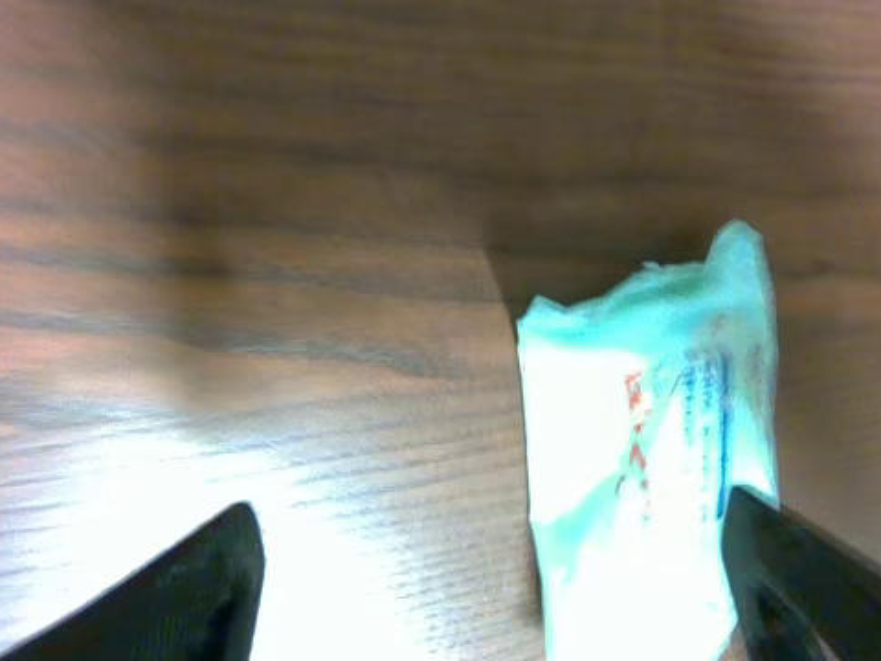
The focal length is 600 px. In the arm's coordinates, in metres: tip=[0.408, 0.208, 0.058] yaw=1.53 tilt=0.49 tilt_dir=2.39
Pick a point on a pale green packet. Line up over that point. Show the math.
Pale green packet: pixel (648, 360)
Going straight down, the gripper lands at: (395, 446)
Error right in the image ~ 0.061 m
Error up in the image ~ 0.024 m
Image right, in the arm's axes = (cos(yaw), sin(yaw)) = (cos(1.53), sin(1.53)) = (0.041, 0.999)
Image up, in the arm's axes = (-sin(yaw), cos(yaw)) = (-0.999, 0.041)
Move = error right * image right + error up * image up = 0.061 * (0.041, 0.999) + 0.024 * (-0.999, 0.041) = (-0.021, 0.062) m
Goal = tip + move = (0.408, 0.208) + (-0.021, 0.062) = (0.387, 0.270) m
Length of the move = sqrt((-0.021)**2 + 0.062**2) = 0.065 m
Lined up to begin with (within 0.02 m)? 0.065 >= 0.02, so no
